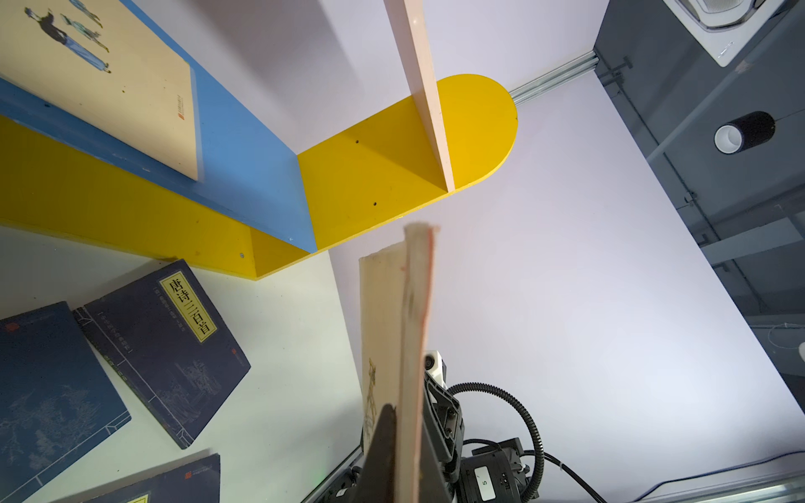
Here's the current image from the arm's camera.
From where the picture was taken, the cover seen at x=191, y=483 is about 0.32 meters away.
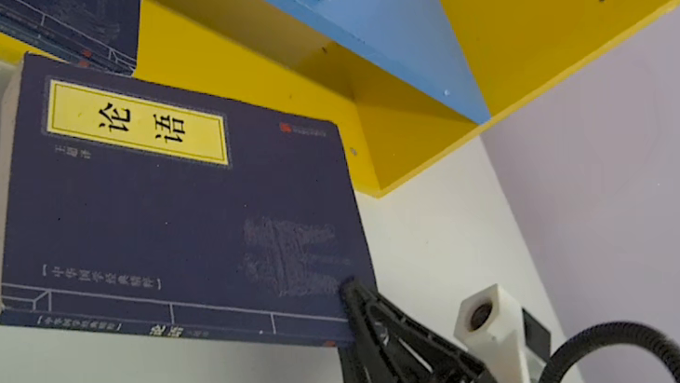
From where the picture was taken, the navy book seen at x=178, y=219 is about 0.28 meters away.
